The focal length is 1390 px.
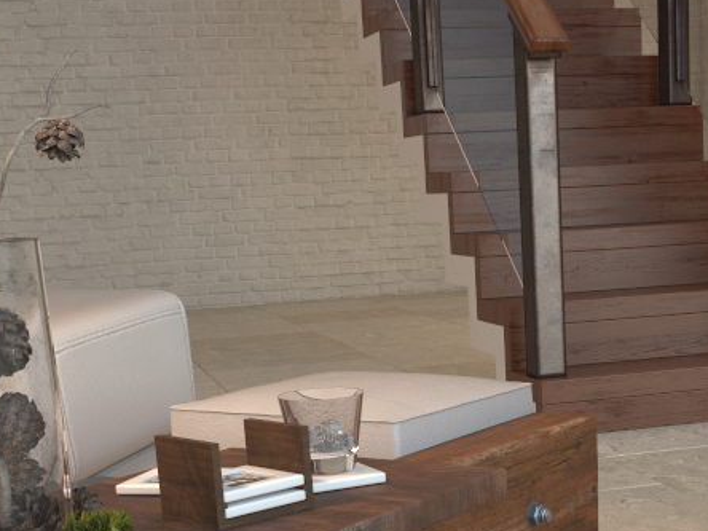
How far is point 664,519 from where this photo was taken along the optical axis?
109 inches

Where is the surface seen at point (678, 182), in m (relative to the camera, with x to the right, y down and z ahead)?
(1.07, -0.27, 4.62)

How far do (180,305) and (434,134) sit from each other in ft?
7.11

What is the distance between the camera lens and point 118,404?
2.53 metres

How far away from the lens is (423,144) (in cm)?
474

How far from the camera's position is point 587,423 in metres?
1.97

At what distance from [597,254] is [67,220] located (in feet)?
17.0

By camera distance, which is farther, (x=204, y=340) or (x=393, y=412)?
(x=204, y=340)

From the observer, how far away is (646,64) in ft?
16.8

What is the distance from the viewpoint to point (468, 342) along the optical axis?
20.6ft

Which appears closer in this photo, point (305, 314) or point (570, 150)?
point (570, 150)

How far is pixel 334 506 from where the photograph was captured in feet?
4.48

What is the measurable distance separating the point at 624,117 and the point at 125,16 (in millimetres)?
4753

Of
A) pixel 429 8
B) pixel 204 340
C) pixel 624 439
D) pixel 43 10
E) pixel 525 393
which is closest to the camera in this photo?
pixel 525 393

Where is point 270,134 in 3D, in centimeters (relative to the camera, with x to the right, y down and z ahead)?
(-51, -79, 912)

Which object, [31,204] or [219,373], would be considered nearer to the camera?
[219,373]

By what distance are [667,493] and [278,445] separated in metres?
1.82

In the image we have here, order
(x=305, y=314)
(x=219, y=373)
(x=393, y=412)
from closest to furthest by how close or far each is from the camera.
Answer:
(x=393, y=412) → (x=219, y=373) → (x=305, y=314)

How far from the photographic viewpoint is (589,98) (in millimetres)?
5073

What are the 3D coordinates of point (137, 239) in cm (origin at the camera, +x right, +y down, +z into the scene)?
(-133, -13, 896)

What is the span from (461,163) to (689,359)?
1108 mm

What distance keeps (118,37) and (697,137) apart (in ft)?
15.9

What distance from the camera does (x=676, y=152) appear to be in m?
4.89
